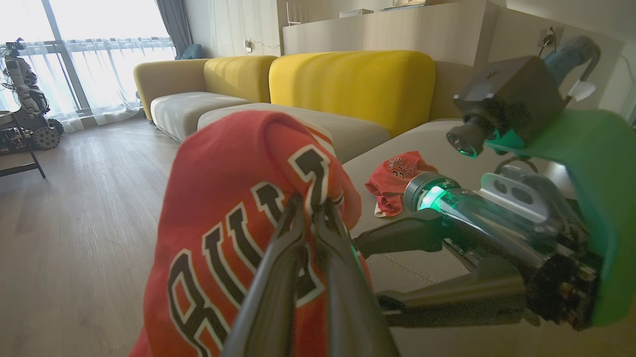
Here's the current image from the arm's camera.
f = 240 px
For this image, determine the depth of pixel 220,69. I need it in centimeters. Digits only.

227.3

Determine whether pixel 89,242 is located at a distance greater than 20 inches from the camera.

Yes

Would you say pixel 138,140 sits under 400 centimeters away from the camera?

Yes

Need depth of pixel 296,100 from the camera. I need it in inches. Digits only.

64.2

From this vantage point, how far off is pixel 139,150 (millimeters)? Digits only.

1939

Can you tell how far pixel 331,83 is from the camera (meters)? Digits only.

1.382

